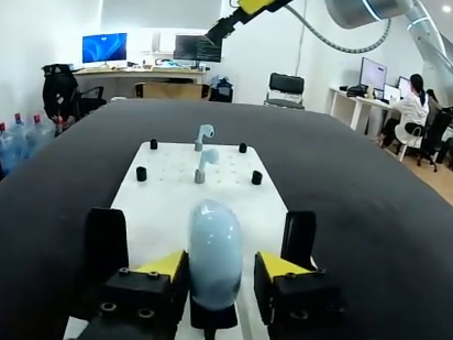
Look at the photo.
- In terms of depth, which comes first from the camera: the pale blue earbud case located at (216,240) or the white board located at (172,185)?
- The pale blue earbud case.
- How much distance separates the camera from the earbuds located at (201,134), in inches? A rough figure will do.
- Approximately 12 inches.
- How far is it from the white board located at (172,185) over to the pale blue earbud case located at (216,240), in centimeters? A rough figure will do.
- Approximately 14 centimeters.
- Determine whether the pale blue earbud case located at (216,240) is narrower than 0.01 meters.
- no
